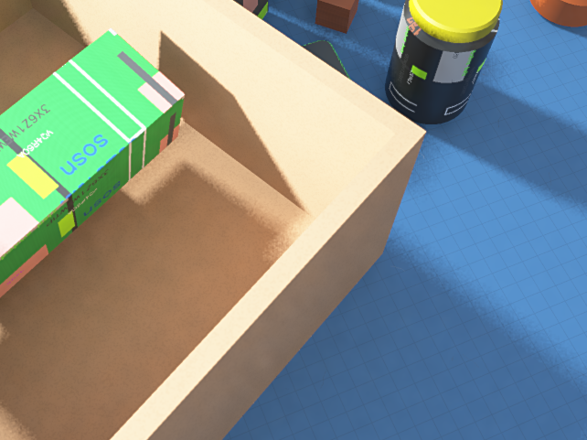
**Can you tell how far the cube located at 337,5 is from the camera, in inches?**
26.1 in

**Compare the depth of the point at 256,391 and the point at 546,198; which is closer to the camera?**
The point at 256,391

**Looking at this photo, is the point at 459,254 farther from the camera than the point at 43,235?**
Yes

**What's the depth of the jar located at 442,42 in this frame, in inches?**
21.9 in

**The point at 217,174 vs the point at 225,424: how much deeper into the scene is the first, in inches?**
4.6 in

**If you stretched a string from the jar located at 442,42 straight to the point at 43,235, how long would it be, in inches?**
12.4 in

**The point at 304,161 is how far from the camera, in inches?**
21.2 in

